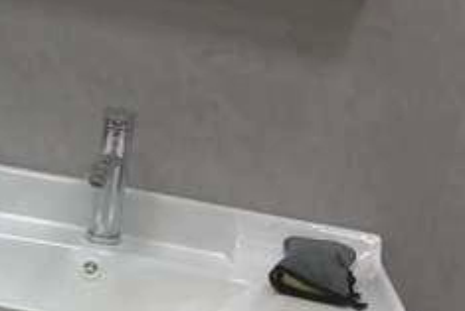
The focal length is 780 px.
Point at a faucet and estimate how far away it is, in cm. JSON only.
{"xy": [105, 177], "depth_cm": 103.4}
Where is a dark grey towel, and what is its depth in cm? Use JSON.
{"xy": [311, 270], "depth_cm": 102.6}
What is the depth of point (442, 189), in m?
1.176
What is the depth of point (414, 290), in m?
1.206
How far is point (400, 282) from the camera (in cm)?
120.4
